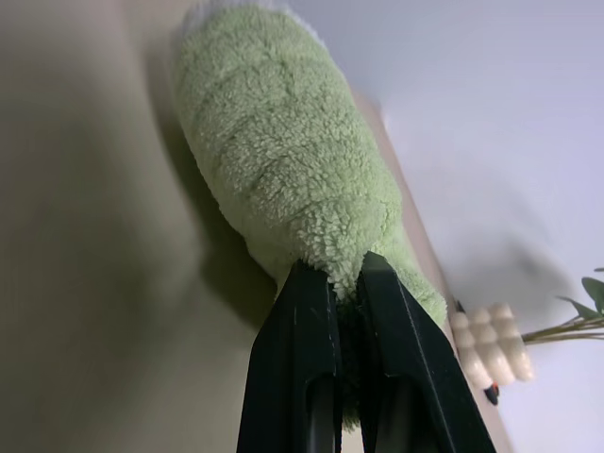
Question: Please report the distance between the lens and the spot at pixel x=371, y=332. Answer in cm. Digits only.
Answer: 6.5

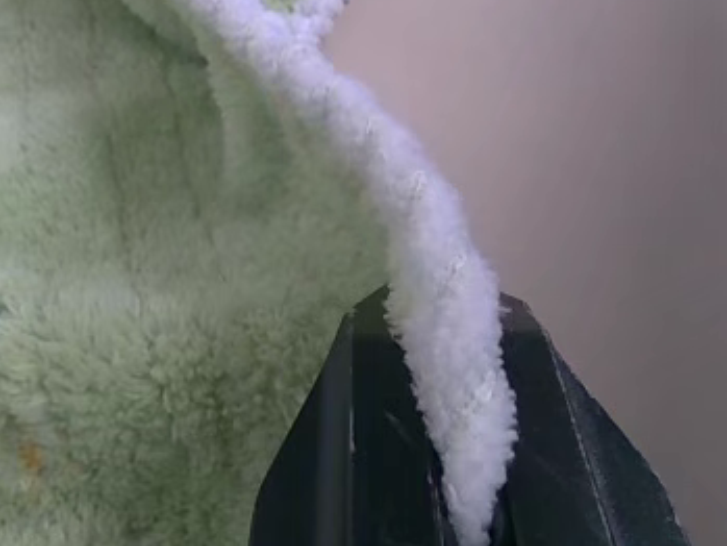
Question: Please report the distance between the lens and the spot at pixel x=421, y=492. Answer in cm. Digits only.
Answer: 6.3

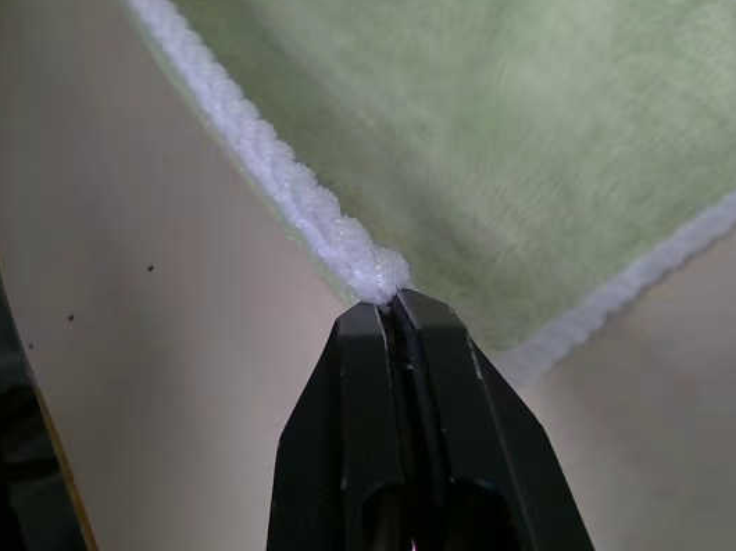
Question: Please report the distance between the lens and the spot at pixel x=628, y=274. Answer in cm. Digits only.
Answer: 17.3

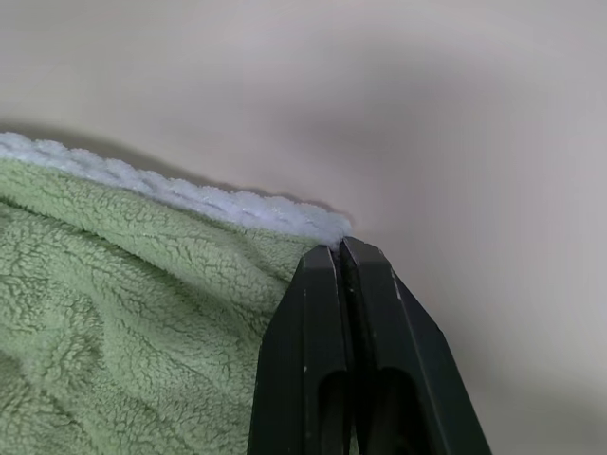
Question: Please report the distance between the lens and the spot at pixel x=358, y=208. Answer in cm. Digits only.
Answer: 10.0

